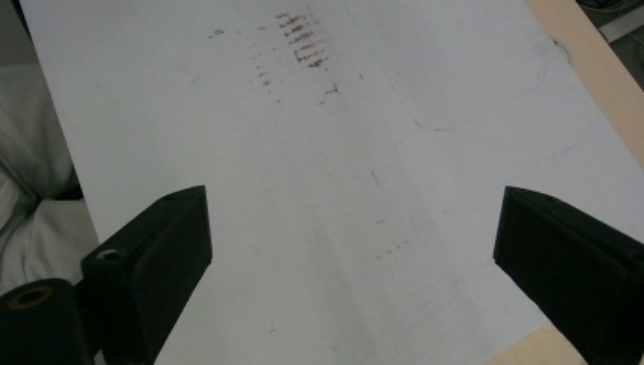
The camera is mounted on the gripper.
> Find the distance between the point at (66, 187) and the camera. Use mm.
I'd estimate 473 mm.
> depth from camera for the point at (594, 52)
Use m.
It's 0.40 m away.
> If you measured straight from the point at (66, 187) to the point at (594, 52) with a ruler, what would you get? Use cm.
72 cm or so.
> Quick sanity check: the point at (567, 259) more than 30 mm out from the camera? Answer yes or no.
yes
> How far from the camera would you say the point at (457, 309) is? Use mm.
It's roughly 284 mm from the lens.
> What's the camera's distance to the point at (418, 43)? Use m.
Looks like 0.35 m.
